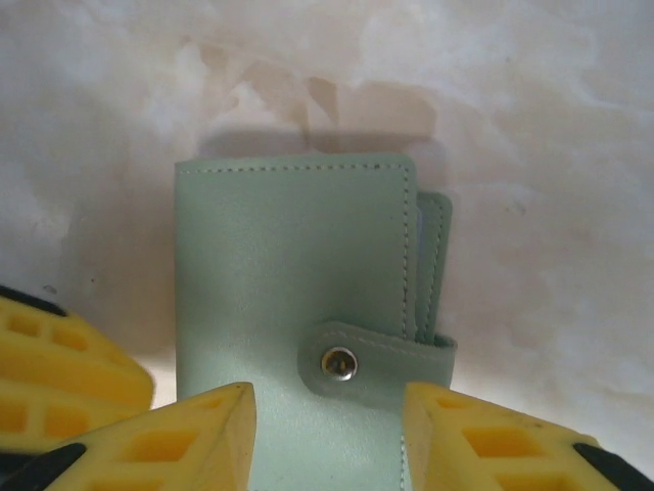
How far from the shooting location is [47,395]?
0.301ft

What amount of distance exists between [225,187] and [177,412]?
0.061 meters

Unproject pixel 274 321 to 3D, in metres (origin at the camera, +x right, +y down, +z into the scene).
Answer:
(-0.015, 0.020, 0.113)

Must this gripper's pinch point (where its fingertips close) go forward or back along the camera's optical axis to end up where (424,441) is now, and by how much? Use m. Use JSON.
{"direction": "back", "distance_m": 0.018}

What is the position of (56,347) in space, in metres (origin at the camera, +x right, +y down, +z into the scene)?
(-0.073, 0.026, 0.108)

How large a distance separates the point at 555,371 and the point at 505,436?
0.202 feet

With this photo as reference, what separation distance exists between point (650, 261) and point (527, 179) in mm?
41

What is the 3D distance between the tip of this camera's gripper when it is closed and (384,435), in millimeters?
31

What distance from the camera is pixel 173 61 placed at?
0.127 meters

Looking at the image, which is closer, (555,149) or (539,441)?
(539,441)

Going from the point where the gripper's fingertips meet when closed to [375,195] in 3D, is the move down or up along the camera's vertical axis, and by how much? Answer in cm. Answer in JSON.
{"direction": "up", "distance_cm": 5.0}

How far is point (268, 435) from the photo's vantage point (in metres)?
0.119

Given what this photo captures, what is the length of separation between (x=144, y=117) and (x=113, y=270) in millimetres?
54

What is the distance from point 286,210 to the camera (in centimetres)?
11.0

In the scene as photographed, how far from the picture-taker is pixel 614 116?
4.23 inches

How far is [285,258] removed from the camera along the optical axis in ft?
0.364

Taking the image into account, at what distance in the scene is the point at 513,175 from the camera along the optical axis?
0.114 meters

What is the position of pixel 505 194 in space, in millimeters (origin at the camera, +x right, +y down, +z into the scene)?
(51, -16, 115)

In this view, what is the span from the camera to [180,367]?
12.4 cm

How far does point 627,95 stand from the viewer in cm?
10.6

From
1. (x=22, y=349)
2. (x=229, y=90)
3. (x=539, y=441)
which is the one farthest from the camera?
(x=229, y=90)

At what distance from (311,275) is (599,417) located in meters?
0.097

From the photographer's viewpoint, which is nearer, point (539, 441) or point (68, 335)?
point (539, 441)

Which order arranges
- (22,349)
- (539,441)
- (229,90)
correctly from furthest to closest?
1. (229,90)
2. (22,349)
3. (539,441)

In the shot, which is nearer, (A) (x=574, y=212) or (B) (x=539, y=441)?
(B) (x=539, y=441)

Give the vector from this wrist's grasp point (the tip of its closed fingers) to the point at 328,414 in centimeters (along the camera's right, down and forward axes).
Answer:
(0.0, 1.2, 2.1)

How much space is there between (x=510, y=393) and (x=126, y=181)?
14.2cm
